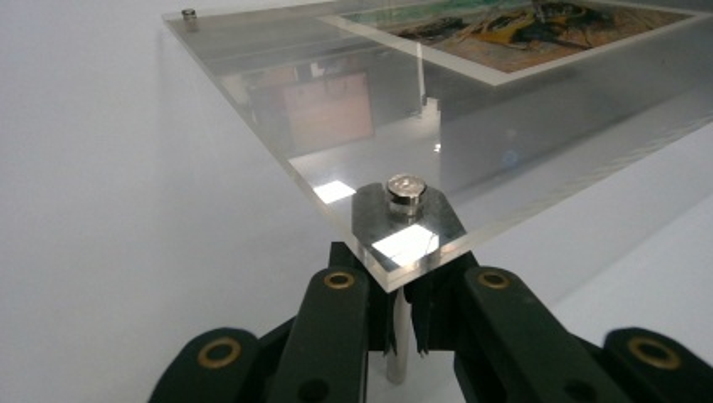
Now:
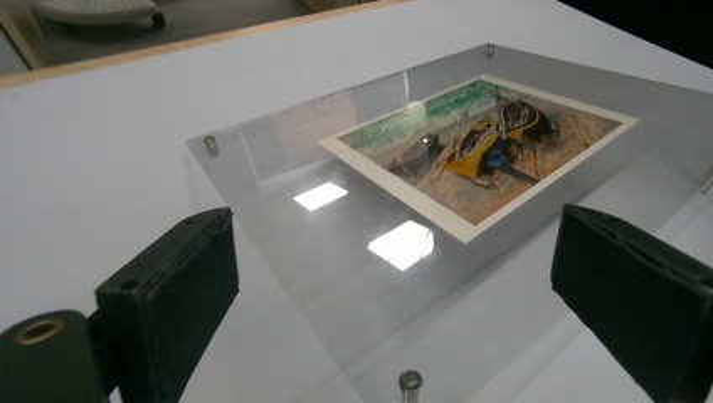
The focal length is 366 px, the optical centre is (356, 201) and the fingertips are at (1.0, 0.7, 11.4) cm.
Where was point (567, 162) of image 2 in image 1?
[627, 37]
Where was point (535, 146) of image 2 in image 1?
[584, 27]
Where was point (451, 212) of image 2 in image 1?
[476, 63]
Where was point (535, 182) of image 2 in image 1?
[587, 48]
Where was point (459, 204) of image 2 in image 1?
[487, 58]
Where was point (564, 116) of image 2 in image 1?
[617, 11]
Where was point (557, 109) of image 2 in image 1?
[608, 7]
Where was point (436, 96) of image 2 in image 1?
out of view
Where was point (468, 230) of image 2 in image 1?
[498, 76]
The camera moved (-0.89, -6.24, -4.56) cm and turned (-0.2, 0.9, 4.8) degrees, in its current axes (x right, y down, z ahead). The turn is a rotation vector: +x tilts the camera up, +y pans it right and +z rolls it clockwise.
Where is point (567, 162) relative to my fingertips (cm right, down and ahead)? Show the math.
Same point in image 1: (627, 37)
Lens distortion: small
Without the rotation = (627, 37) rotated by (0.2, -0.9, -4.8) degrees = (604, 16)
Parallax in y = 16 - 162 = -146 px
Pixels from centre = 16 - 201 = -185 px
Depth = (focal length × move down - pixels from centre × move ahead) / parallax = (366 × (-6.24) - (-185) × (-4.56)) / (-146) = (-2283.84 - 843.6) / (-146) = -3127.44 / (-146) = 21.4 cm
Right of the camera = (x - centre x) × depth / focal length = (567 - 356) × 21.4 / 366 = 12.3 cm
Down from the camera = (y - centre y) × depth / focal length = (162 - 201) × 21.4 / 366 = -2.3 cm
Offset = (right, down, depth) - fingertips = (12.3, -2.3, 21.4) - (1.0, 0.7, 11.4) = (11.3, -3.0, 10.0) cm
Between the fingers? no
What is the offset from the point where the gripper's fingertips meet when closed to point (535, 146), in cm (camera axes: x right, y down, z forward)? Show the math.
Same point in image 1: (584, 27)
Lens distortion: small
Without the rotation = (584, 27) rotated by (0.2, -0.9, -4.8) degrees = (561, 9)
Parallax in y = 9 - 146 = -137 px
Pixels from centre = 9 - 201 = -192 px
Depth = (focal length × move down - pixels from centre × move ahead) / parallax = (366 × (-6.24) - (-192) × (-4.56)) / (-137) = (-2283.84 - 875.52) / (-137) = -3159.36 / (-137) = 23.1 cm
Right of the camera = (x - centre x) × depth / focal length = (535 - 356) × 23.1 / 366 = 11.3 cm
Down from the camera = (y - centre y) × depth / focal length = (146 - 201) × 23.1 / 366 = -3.5 cm
Offset = (right, down, depth) - fingertips = (11.3, -3.5, 23.1) - (1.0, 0.7, 11.4) = (10.3, -4.2, 11.7) cm
Between the fingers? no
